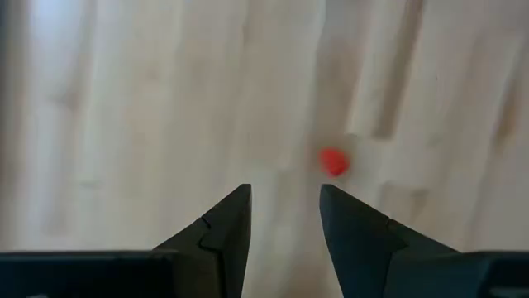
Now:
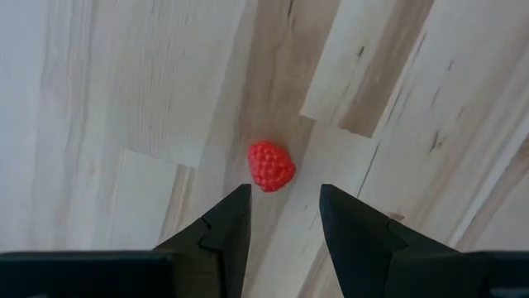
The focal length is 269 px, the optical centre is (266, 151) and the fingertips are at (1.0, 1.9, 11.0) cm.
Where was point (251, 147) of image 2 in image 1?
[320, 153]
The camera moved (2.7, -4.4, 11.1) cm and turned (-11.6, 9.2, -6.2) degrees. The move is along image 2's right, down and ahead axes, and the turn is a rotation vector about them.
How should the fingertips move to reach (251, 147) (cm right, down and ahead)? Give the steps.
Match in image 1: (320, 153)
Lens distortion: small
With the camera's turn undone = (320, 153) rotated by (11.6, -9.2, 6.2) degrees = (279, 102)
Disparity in y = 102 − 147 = -45 px
Pixels from centre = 102 − 151 = -49 px
Depth = (focal length × move down − pixels from centre × move ahead) ÷ disparity = (269 × (-4.4) − (-49) × 11.1) ÷ (-45) = (-1183.6 − (-543.9)) ÷ (-45) = -639.7 ÷ (-45) = 14.2 cm
Right of the camera = (x − centre x) × depth ÷ focal length = (251 − 266) × 14.2 ÷ 269 = -0.8 cm
Down from the camera = (y − centre y) × depth ÷ focal length = (147 − 151) × 14.2 ÷ 269 = -0.2 cm
From the fingertips = (right, down, depth) − fingertips = (-0.8, -0.2, 14.2) − (1.0, 1.9, 11.0) = (-1.8, -2.1, 3.2) cm
Is that point where the fingertips would close? no
